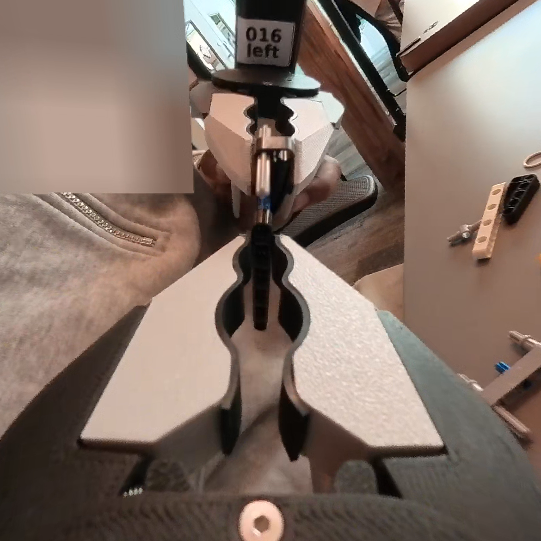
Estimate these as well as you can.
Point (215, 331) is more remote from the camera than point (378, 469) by 2.4 cm.
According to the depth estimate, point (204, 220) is 28.1 cm from the camera.
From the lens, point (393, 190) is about 201.5 cm away.
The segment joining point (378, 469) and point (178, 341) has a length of 4.7 cm.
